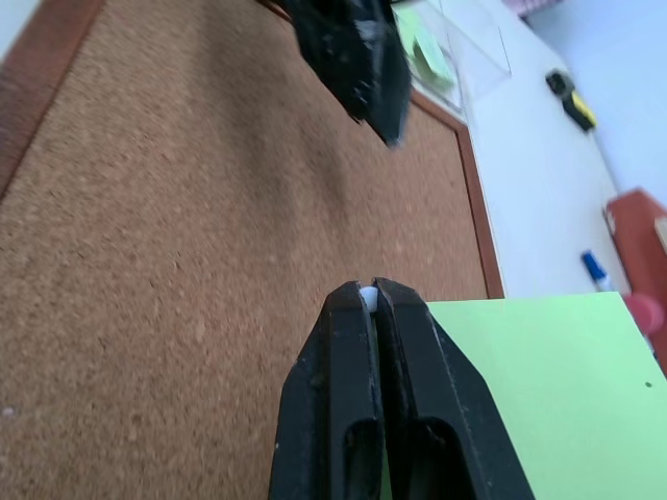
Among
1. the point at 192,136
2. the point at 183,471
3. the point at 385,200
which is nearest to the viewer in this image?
the point at 183,471

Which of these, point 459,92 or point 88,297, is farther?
point 459,92

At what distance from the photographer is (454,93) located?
395 millimetres

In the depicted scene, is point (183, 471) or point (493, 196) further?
point (493, 196)

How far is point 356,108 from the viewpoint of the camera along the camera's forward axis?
0.141 metres

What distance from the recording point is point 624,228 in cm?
50.3

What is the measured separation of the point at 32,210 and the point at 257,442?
0.345 feet

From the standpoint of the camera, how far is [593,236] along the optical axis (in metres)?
0.477

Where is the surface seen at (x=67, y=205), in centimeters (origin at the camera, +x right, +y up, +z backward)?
(-8.6, 1.5, -13.4)

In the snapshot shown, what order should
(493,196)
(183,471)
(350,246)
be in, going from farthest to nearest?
(493,196) → (350,246) → (183,471)

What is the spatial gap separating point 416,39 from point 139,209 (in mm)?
314

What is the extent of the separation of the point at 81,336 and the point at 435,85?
0.352 m

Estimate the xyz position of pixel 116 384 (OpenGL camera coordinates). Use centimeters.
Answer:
(-6.4, -4.0, -12.3)

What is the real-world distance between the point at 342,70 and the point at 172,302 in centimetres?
9.9

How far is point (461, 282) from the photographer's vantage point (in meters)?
0.261

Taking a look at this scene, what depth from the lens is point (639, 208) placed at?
1.640 feet

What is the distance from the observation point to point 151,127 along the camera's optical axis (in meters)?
0.166

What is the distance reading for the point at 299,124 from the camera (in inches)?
8.86

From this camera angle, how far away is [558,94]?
63.8 cm

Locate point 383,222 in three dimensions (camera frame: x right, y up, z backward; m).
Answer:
(0.031, 0.017, -0.235)

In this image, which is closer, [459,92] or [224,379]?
[224,379]

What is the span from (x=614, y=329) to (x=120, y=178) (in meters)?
0.169

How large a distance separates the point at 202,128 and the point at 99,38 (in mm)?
54
